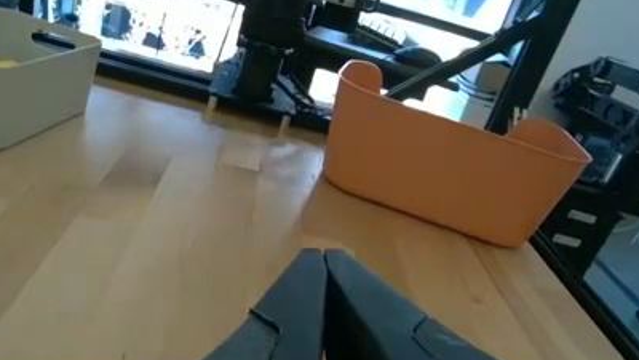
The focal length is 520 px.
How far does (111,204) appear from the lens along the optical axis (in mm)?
430

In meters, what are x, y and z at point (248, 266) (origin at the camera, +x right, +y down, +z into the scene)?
(-0.058, 0.069, 0.412)

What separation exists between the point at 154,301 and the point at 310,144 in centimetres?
41.2

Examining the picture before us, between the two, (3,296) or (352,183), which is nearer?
(3,296)

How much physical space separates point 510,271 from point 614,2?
292.7 cm

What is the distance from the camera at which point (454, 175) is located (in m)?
0.556

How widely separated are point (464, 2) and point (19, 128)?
3430mm

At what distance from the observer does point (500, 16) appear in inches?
138.58

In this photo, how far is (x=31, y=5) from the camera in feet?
6.971

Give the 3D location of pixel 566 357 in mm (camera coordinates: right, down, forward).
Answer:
(200, 145, 440)

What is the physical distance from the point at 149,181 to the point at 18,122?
0.131 m

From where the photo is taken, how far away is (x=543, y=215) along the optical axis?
0.557 metres

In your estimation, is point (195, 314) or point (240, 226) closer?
point (195, 314)

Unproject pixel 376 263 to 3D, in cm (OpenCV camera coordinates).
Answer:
(5.0, 7.6, 48.2)

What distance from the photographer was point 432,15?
348.5cm

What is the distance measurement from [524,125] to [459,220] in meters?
0.188

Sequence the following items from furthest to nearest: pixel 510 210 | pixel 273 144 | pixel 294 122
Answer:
pixel 294 122
pixel 273 144
pixel 510 210

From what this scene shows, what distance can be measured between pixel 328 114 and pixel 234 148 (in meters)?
0.208

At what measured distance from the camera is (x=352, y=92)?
540mm

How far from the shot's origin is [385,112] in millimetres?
538

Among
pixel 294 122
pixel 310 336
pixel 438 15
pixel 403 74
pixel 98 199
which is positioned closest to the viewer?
pixel 310 336

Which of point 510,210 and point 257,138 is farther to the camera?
point 257,138

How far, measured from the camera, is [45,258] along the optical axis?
1.120 feet
